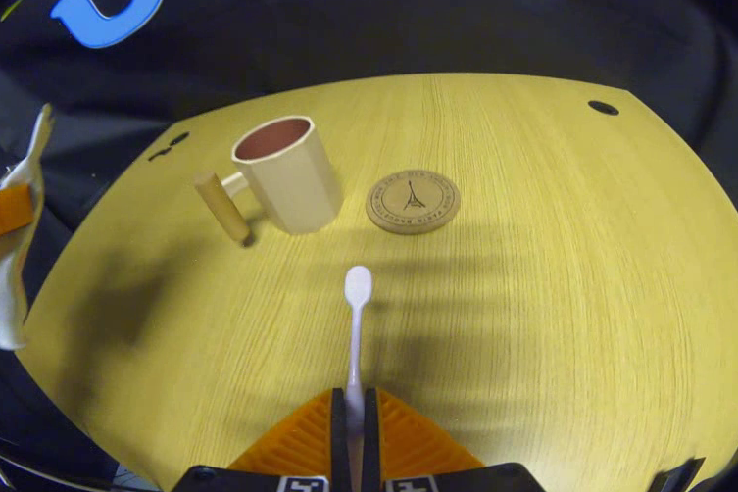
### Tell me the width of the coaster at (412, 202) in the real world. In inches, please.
4 in

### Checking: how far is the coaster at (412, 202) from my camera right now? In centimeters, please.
Around 29 cm.

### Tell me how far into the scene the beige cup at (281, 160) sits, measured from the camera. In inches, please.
It's roughly 9 in from the lens.

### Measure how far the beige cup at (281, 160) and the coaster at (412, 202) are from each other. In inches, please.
That's roughly 5 in.

